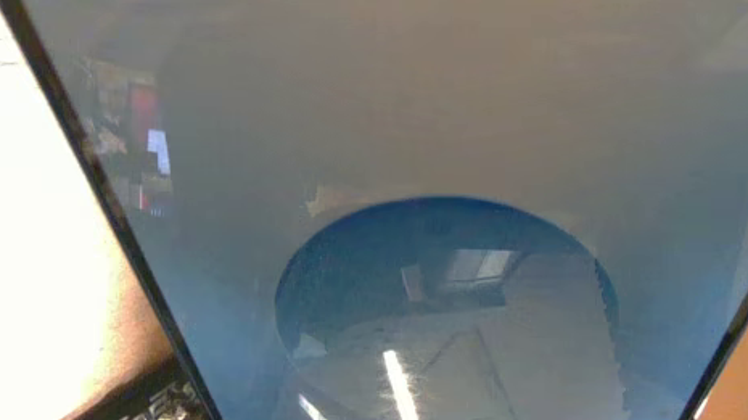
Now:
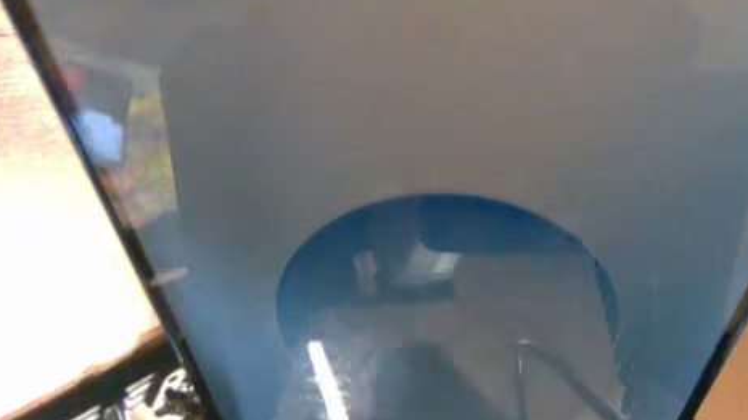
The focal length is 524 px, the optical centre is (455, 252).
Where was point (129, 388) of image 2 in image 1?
[153, 398]
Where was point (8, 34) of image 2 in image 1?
[19, 58]
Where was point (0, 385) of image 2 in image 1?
[35, 400]
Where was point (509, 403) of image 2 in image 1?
moved
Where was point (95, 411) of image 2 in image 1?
out of view
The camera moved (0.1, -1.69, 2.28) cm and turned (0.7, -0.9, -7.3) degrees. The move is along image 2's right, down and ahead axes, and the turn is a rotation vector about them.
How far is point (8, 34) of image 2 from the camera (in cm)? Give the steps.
Match in image 1: (19, 58)
Lens distortion: small
With the camera's turn undone = (19, 58) rotated by (-0.7, 0.9, 7.3) degrees = (62, 15)
Disparity in x = 62 - 8 = 54 px
Pixels from centre = 62 - 455 = -393 px
Depth = (focal length × move right - pixels from centre × move ahead) / disparity = (524 × 0.1 - (-393) × 2.28) / 54 = (52.4 - (-896.04)) / 54 = 948.44 / 54 = 17.6 cm
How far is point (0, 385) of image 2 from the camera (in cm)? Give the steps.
Match in image 1: (35, 400)
Lens distortion: small
With the camera's turn undone = (35, 400) rotated by (-0.7, 0.9, 7.3) degrees = (32, 351)
Disparity in y = 351 - 385 = -34 px
Pixels from centre = 351 - 252 = 99 px
Depth = (focal length × move down - pixels from centre × move ahead) / disparity = (524 × (-1.69) - 99 × 2.28) / (-34) = (-885.56 - 225.72) / (-34) = -1111.28 / (-34) = 32.7 cm
